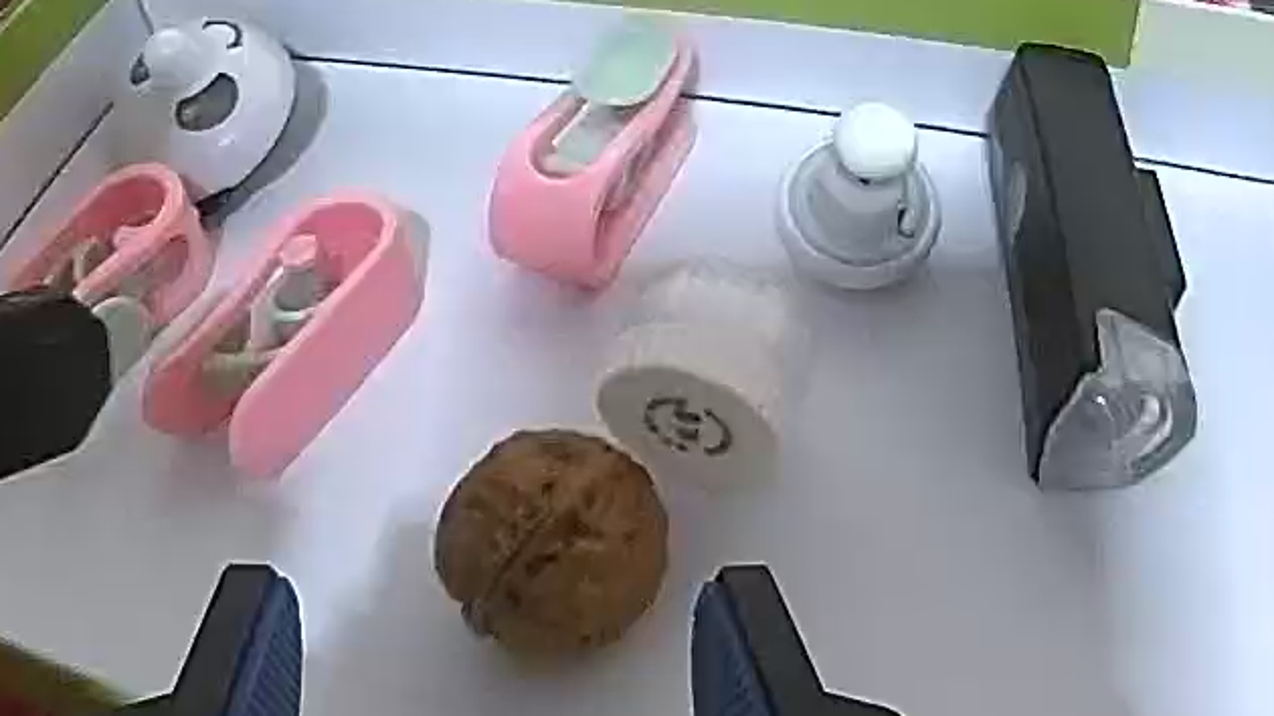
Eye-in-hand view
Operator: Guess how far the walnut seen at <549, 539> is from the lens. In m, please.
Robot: 0.146 m
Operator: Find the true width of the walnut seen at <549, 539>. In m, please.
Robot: 0.029 m
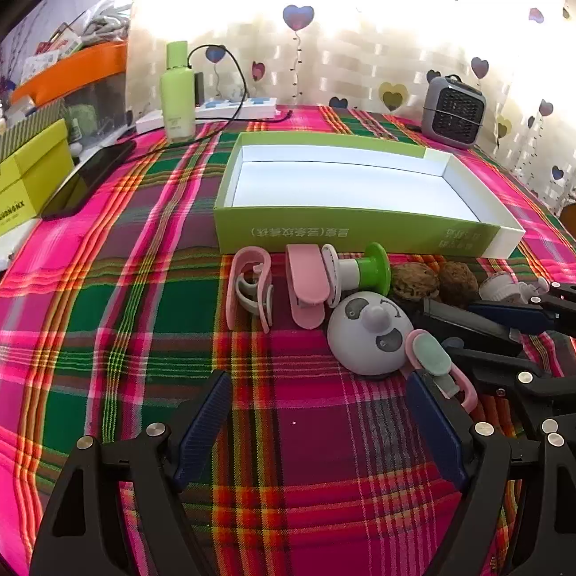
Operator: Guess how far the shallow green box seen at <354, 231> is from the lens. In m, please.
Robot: 0.163 m
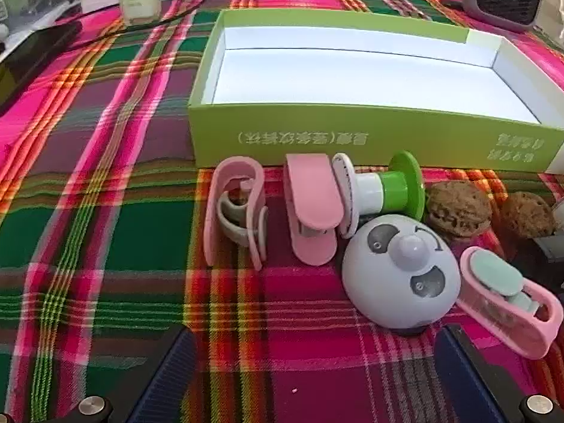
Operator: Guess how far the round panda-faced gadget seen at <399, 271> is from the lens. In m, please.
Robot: 0.122 m
